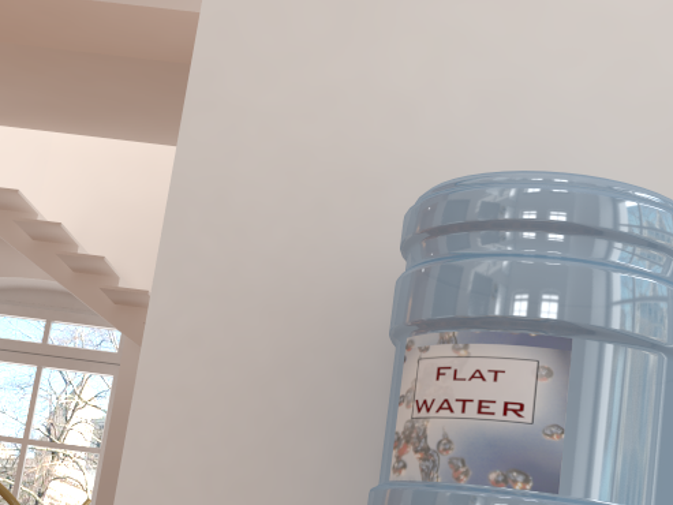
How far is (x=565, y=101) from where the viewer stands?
1.82m

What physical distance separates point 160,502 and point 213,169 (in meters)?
0.49

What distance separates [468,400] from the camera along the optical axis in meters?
1.30

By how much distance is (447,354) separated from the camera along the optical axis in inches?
52.7

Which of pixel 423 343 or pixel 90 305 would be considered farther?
pixel 90 305

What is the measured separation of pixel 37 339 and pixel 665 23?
363 inches

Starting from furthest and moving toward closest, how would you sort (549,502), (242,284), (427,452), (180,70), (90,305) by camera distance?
1. (90,305)
2. (180,70)
3. (242,284)
4. (427,452)
5. (549,502)

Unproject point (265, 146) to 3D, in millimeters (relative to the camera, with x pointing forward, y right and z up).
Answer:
(1821, -106, 158)

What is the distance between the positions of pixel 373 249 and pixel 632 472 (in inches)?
24.0

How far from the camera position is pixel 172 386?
173cm

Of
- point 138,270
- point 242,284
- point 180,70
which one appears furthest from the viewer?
point 138,270

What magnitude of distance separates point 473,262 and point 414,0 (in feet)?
2.20

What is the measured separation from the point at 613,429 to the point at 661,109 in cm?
70

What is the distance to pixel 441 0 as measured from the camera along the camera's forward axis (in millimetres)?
1874

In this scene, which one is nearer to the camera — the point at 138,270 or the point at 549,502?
the point at 549,502

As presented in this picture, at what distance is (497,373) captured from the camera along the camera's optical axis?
1.30 metres

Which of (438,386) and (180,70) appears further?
(180,70)

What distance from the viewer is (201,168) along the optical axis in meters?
1.82

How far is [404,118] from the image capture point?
1826mm

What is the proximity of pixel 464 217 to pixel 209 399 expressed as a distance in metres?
0.55

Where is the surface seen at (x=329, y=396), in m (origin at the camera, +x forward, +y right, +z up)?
(1.72, -0.01, -0.21)

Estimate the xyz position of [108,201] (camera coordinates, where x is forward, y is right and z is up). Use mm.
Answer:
(8571, -1604, 359)

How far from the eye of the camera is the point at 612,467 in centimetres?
127
